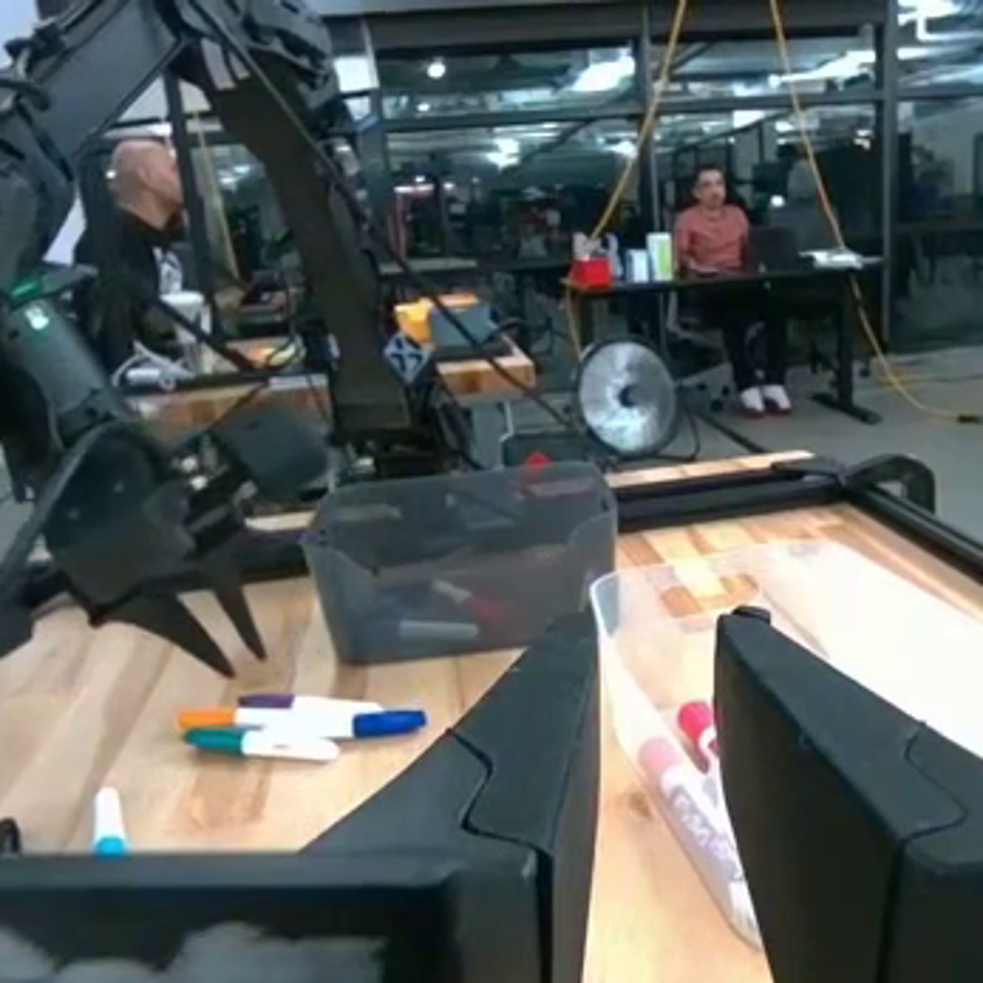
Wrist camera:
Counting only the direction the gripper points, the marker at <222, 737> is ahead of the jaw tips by 12.3 in.
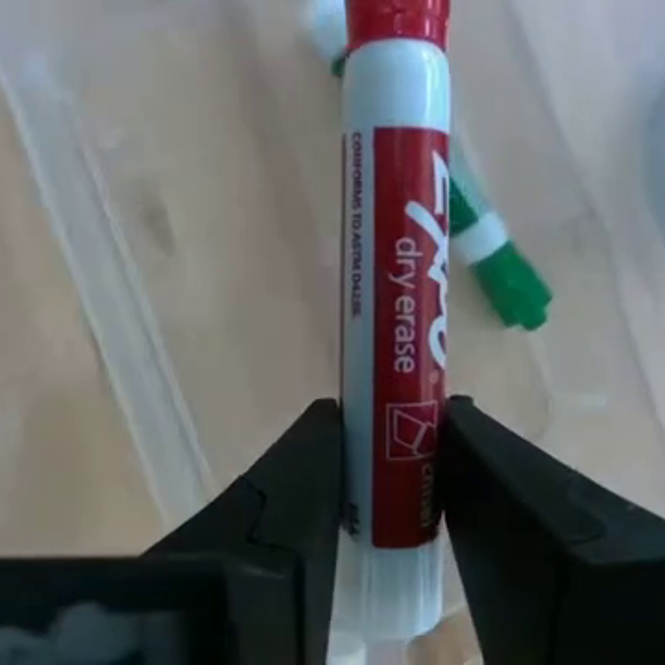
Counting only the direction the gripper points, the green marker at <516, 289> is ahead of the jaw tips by 3.5 in.
